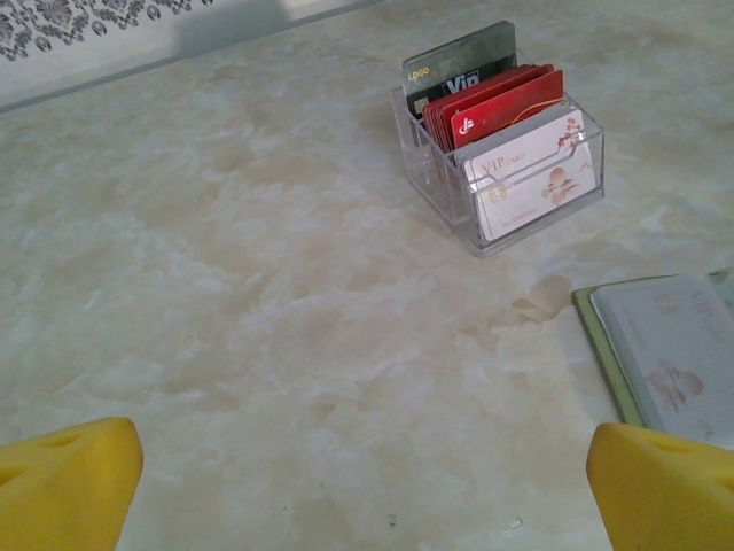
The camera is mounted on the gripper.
width of the red card located at [525, 100]? Tell me briefly. Answer: Close to 2.1 centimeters.
what is distance of the red card located at [525, 100] to the camera
Tell me briefly. Answer: I'd say 28.7 centimeters.
